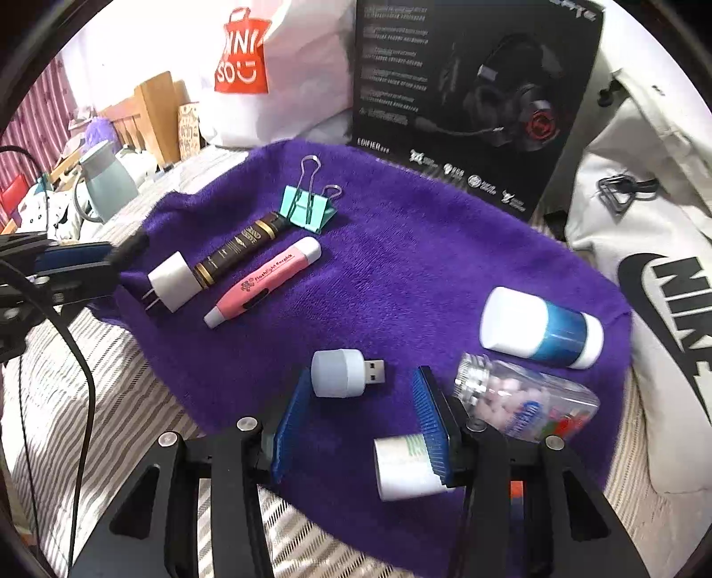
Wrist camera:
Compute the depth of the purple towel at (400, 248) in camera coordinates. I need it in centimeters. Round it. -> 19 centimeters
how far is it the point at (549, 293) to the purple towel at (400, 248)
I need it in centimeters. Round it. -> 11 centimeters
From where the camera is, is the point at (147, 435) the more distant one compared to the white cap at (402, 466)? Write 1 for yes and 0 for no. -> 1
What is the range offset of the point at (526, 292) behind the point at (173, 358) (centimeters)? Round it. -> 4 centimeters
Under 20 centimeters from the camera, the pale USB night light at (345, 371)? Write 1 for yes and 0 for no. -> 1
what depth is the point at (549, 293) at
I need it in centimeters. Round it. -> 16 centimeters
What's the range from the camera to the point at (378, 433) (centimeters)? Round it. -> 12 centimeters
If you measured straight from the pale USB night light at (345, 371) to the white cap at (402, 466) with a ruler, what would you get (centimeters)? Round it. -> 5 centimeters
